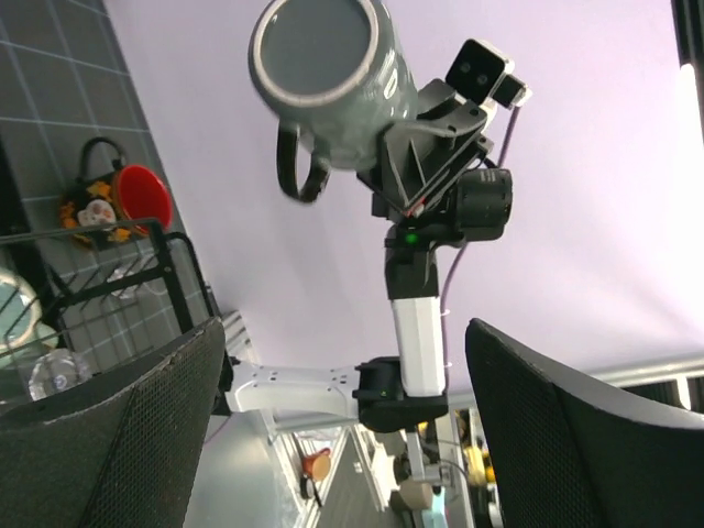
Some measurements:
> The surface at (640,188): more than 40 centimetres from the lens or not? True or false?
True.
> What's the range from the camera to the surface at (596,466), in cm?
That's 6.5 centimetres.
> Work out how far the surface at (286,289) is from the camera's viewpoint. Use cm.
Roughly 95.4 centimetres.
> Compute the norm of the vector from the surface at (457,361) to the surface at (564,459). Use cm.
Around 88.9 centimetres, point to point.
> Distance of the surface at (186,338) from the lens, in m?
Around 0.112 metres.
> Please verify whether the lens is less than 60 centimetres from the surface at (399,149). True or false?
True.
